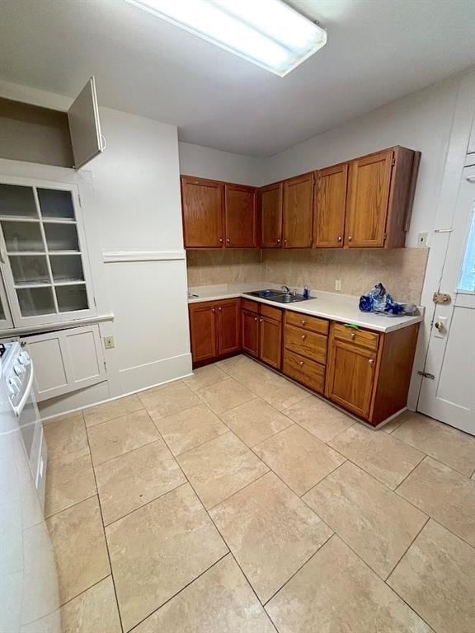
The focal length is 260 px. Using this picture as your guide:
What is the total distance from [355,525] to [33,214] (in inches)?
121

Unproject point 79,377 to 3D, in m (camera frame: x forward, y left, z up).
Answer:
(2.39, 1.44, -0.56)

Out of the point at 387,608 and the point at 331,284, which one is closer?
the point at 387,608

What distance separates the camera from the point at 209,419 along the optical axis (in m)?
2.30

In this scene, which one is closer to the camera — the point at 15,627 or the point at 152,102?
the point at 15,627

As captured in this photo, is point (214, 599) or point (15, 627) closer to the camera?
point (15, 627)

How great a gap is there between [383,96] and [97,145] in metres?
2.21

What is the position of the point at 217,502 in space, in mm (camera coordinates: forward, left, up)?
(1553, 119, -1099)

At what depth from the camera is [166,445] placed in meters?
2.00

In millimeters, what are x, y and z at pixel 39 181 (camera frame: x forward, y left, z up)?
(2008, 1509, 1030)

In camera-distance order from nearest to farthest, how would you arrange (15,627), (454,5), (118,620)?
(15,627)
(118,620)
(454,5)

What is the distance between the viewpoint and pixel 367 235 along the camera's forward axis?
7.34 feet

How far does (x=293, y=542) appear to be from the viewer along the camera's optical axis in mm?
1337

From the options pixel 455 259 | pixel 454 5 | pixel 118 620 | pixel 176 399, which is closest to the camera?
pixel 118 620

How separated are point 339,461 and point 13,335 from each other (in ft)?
8.57

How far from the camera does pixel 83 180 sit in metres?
2.17

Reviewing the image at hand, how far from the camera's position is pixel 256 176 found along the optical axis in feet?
12.1

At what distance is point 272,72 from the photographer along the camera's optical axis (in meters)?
1.66

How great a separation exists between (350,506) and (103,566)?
1321 mm

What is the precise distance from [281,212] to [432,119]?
1.47 metres

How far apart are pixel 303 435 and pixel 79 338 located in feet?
6.87

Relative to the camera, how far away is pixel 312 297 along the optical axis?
10.4 feet

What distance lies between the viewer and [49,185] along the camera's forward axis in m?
2.05
